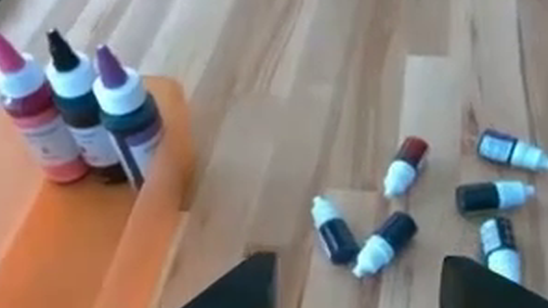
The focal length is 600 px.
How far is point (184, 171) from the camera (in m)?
0.42
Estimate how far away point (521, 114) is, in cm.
44.3
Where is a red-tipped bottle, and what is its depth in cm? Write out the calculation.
Location: (19, 77)
Opposite edges: (11, 117), (53, 97)
Size in pixels = √((53 - 11)² + (117 - 97)²) = 47 px
Physical size ≈ 2.7 cm
Distance = focal length · physical size / size in pixels = 600 · 2.7 / 47 = 34.5 cm
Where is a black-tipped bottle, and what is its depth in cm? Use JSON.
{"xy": [69, 71], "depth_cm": 35.9}
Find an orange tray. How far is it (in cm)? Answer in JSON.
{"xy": [19, 279], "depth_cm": 38.3}
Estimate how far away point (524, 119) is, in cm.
43.8
